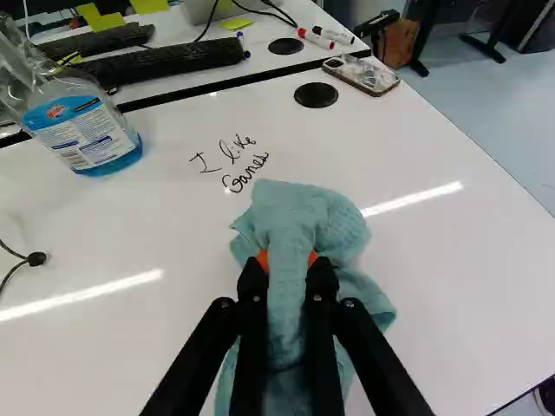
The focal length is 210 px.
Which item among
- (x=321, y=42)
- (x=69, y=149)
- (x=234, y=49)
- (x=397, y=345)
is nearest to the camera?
(x=397, y=345)

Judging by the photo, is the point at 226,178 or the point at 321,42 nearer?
the point at 226,178

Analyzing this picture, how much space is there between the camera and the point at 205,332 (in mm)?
107

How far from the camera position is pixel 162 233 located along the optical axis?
0.897ft

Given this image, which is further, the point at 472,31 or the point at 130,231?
the point at 472,31

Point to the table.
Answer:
[460, 290]

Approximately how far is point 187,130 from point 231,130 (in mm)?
83

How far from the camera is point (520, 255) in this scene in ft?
0.789

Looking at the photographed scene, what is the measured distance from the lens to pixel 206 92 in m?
0.461

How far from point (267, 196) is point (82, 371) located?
0.247m

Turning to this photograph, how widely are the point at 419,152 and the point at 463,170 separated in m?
0.066

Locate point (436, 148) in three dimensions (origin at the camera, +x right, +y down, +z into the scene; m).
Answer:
(0.245, -0.108, 0.332)

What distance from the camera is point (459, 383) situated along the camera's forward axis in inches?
7.20

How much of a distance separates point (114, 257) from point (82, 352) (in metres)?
0.101

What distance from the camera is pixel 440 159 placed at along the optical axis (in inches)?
12.59

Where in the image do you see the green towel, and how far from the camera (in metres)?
(299, 217), 0.159 metres

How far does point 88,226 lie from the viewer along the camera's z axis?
0.278 metres

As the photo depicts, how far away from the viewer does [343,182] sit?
30.7cm

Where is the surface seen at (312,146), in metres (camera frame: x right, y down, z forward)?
(0.046, -0.115, 0.346)
